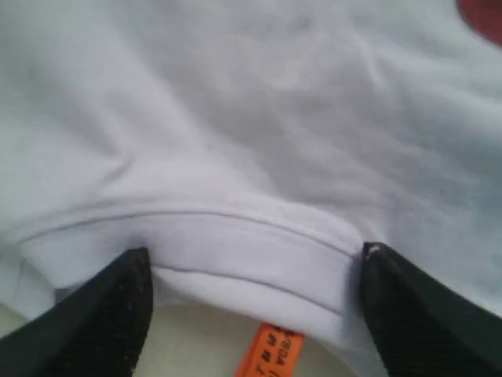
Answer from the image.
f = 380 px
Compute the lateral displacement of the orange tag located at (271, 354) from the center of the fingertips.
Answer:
Right 0.2 in.
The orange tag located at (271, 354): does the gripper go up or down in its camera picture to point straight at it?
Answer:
Down.
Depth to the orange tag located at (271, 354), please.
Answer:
Approximately 4.9 in.
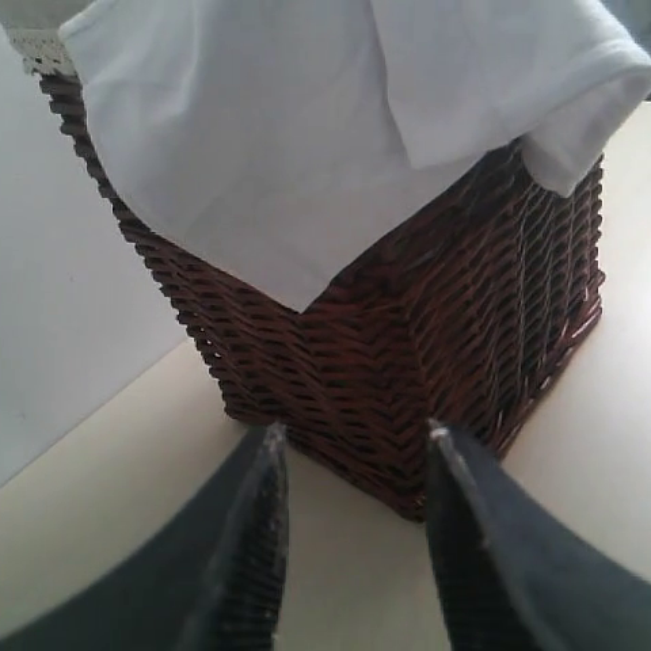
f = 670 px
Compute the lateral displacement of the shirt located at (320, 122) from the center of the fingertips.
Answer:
Left 0.4 in.
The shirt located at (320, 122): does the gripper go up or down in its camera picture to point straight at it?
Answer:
Up.
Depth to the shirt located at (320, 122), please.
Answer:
Approximately 9.4 in.
